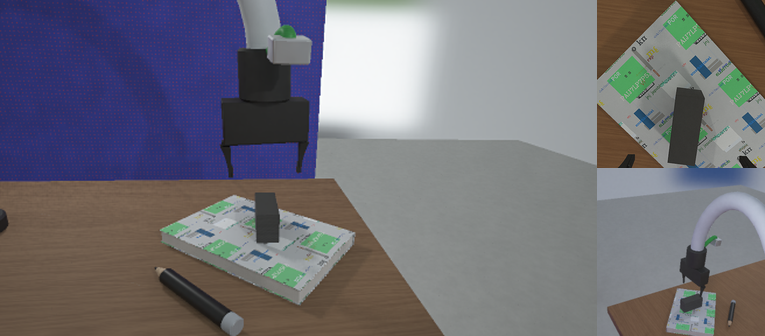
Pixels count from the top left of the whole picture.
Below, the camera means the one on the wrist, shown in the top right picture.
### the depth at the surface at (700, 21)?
23.9 centimetres.

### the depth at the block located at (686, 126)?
19.9 centimetres.

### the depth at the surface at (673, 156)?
20.6 centimetres.

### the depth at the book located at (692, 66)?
23.0 centimetres.

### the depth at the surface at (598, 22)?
24.0 centimetres.

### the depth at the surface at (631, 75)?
23.2 centimetres.

